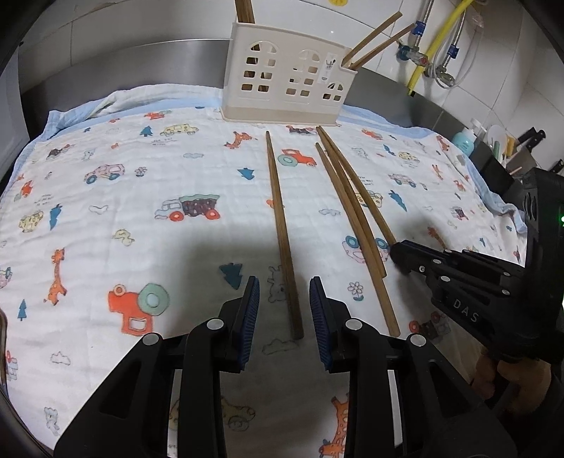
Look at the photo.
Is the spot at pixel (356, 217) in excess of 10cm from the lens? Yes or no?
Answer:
Yes.
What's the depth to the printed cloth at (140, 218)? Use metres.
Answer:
0.144m from the camera.
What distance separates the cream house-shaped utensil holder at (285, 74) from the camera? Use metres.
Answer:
About 0.233m from the camera.
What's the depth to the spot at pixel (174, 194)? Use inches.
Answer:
The spot at pixel (174, 194) sits about 6.6in away.
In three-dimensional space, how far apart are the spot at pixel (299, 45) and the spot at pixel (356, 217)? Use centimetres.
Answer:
22.4cm or so.
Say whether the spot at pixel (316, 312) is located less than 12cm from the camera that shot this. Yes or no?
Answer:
Yes.
